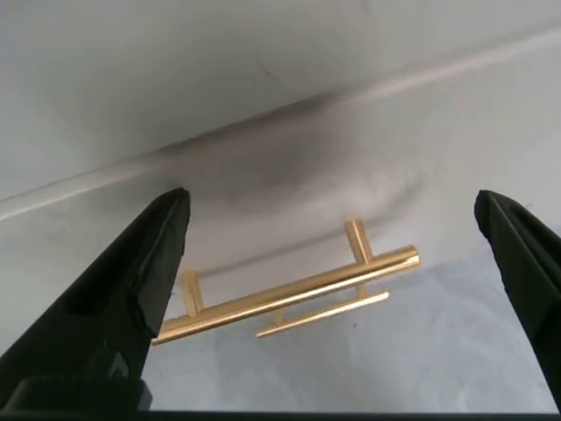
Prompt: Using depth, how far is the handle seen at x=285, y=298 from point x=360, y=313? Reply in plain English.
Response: The distance separating the handle seen at x=285, y=298 and point x=360, y=313 is roughly 17.2 inches.

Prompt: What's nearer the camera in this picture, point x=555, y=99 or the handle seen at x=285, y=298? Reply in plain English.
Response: Looking at point x=555, y=99 and the handle seen at x=285, y=298, what sits nearer the lens is point x=555, y=99.

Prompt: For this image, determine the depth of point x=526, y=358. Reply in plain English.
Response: The photo places point x=526, y=358 at a depth of 22.1 inches.

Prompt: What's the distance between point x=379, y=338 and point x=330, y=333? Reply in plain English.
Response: The segment joining point x=379, y=338 and point x=330, y=333 has a length of 3.2 inches.

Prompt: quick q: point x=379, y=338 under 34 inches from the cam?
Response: yep

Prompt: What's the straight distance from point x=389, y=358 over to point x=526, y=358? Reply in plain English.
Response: Point x=389, y=358 and point x=526, y=358 sit about 8.2 inches from each other.

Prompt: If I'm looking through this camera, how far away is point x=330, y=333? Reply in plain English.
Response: The distance between the lens and point x=330, y=333 is 24.8 inches.

